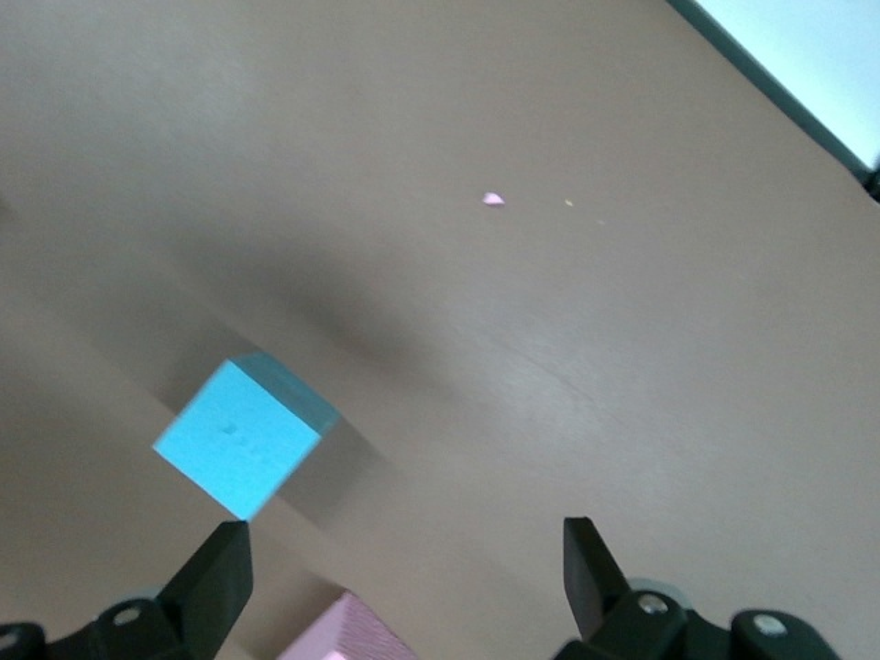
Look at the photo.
Getting the fingertips onto the pink cube requires moving 1.6 inches to the left, 4.8 inches down and 4.6 inches forward.
The TCP must translate sideways to align with the light blue block, by 3.2 inches to the left.
